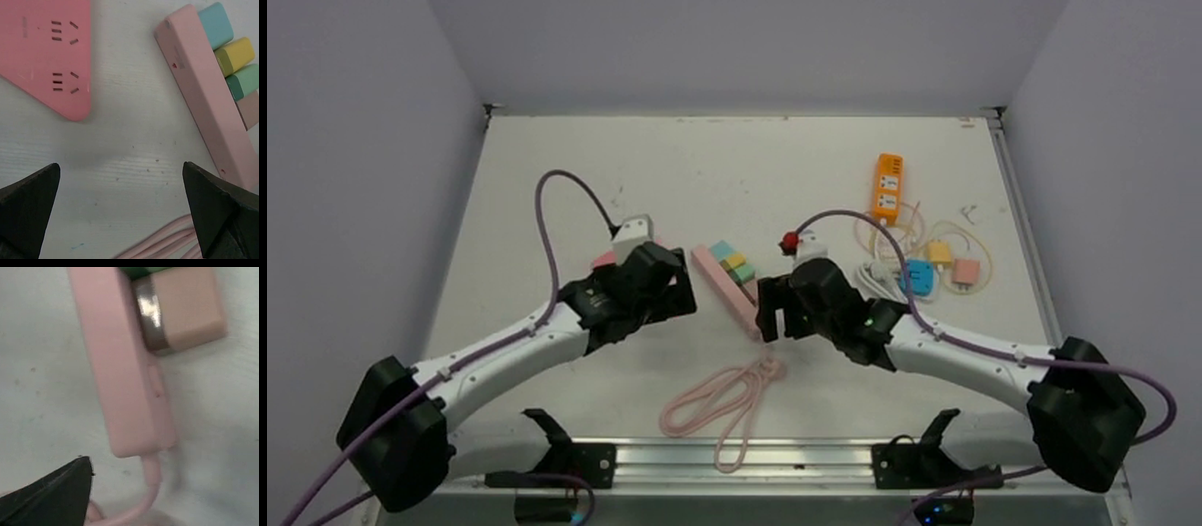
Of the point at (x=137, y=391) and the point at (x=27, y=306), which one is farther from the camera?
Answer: The point at (x=27, y=306).
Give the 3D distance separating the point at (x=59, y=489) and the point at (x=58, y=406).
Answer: 138 mm.
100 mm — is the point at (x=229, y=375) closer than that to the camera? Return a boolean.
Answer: False
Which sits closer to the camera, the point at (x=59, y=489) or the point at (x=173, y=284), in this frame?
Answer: The point at (x=59, y=489).
